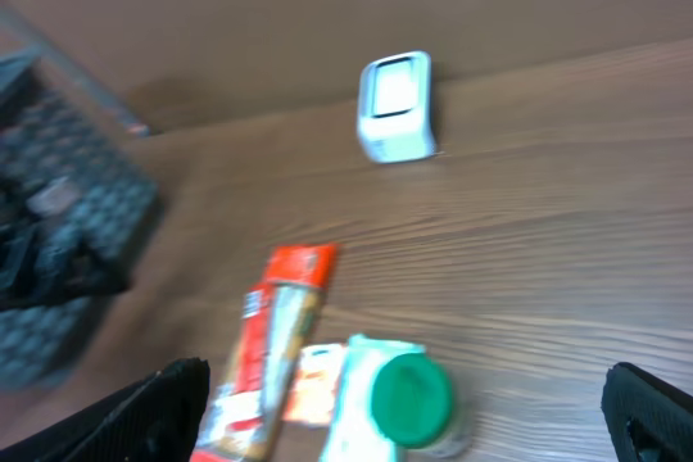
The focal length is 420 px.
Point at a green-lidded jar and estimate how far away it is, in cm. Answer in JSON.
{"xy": [420, 410], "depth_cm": 30.1}
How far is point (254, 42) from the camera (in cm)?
66.8
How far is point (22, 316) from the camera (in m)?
0.53
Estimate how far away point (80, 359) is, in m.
0.60
